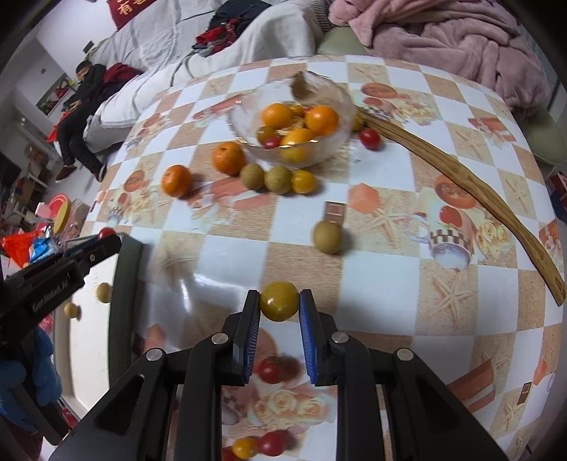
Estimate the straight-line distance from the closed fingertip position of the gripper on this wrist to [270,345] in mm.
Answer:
55

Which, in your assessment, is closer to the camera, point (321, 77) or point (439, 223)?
point (439, 223)

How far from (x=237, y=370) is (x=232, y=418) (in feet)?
0.461

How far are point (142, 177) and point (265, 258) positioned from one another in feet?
0.809

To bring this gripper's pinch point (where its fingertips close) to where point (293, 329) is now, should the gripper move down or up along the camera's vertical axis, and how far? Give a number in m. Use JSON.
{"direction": "down", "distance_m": 0.032}

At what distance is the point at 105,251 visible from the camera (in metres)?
0.143

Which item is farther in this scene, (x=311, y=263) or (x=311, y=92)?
(x=311, y=92)

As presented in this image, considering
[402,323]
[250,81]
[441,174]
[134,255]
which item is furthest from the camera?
[250,81]

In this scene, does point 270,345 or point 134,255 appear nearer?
point 270,345

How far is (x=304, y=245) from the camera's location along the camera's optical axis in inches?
7.16

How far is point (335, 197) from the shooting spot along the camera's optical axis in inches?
7.47

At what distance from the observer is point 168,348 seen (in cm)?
17.8

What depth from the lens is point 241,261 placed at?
19.1 centimetres

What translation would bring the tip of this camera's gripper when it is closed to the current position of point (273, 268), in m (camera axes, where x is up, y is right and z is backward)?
(0.015, -0.005, -0.052)

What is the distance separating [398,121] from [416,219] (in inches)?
5.20

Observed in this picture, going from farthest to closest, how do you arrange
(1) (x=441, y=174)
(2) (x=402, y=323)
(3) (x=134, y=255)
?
1. (3) (x=134, y=255)
2. (1) (x=441, y=174)
3. (2) (x=402, y=323)

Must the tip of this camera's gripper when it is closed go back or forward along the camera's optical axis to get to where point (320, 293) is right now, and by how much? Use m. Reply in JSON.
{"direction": "forward", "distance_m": 0.036}

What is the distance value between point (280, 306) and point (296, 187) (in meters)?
0.114

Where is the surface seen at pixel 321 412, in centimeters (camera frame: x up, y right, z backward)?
(-13.4, 3.4, -13.0)

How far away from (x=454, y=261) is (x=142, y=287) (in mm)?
316

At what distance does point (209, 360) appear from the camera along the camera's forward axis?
6.1 cm

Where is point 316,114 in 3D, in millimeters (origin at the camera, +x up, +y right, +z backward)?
(127, 39, -188)

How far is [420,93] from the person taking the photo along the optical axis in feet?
0.682

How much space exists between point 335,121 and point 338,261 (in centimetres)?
13.7

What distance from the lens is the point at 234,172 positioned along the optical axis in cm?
22.2

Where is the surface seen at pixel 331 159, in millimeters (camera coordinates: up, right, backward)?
(84, 54, -205)

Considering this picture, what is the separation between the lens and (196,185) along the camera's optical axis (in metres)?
0.239
